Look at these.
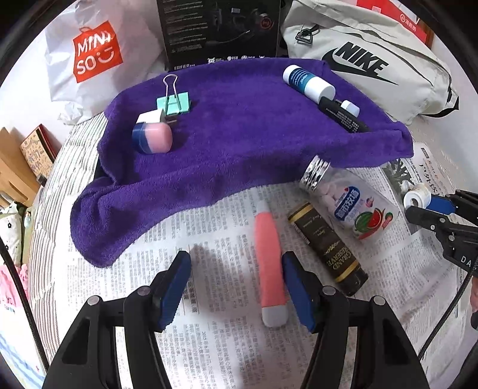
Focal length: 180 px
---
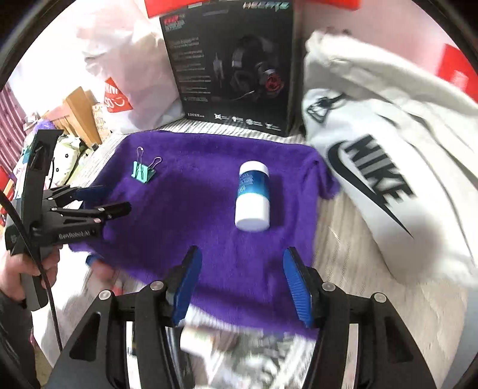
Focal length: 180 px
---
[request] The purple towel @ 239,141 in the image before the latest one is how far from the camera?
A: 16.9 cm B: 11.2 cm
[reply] A
